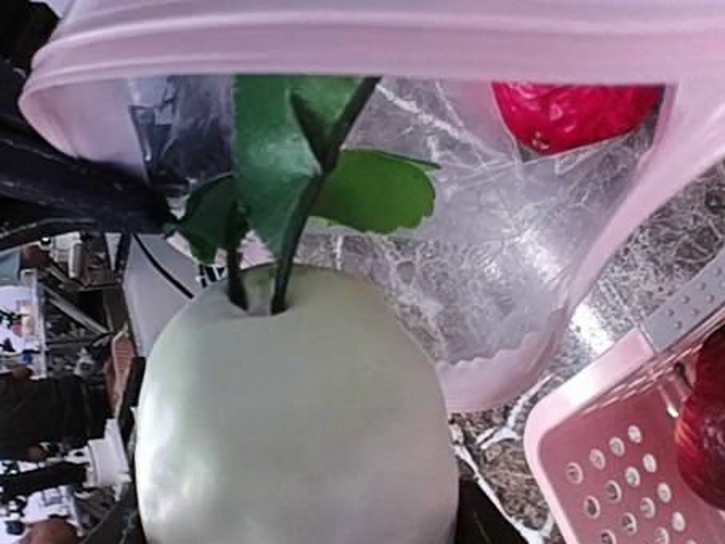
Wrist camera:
I need the actual distance from pixel x=93, y=381 to pixel x=295, y=407, not the on-screen one. Measure in cm.
Roughly 312 centimeters.
Could you estimate how far pixel x=216, y=461 is from the camera? Measure in cm.
Depth: 7 centimeters.
what's the real distance pixel x=56, y=404 to pixel x=58, y=340
Measure in cm.
Straight line: 97 centimeters.
From this vantage point, how far off is pixel x=93, y=381? Measure in cm.
Its depth is about 275 centimeters.
How much distance separates the camera from pixel x=266, y=525? Measure in cm.
It's roughly 7 centimeters from the lens.
How far does the camera sit from pixel x=58, y=340? Measure in cm.
330 centimeters, roughly.
